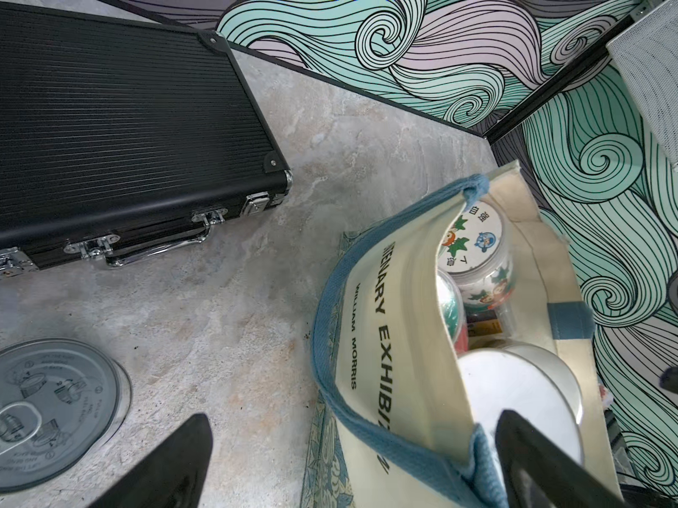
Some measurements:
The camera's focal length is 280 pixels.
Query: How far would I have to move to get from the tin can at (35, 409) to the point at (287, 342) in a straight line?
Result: The 3D distance between the tin can at (35, 409) and the point at (287, 342) comes to 19.8 centimetres.
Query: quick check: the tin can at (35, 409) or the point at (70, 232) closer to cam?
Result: Of the tin can at (35, 409) and the point at (70, 232), the lower depth value goes to the tin can at (35, 409).
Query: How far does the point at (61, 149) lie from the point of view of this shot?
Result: The distance between the lens and the point at (61, 149) is 23.9 centimetres.
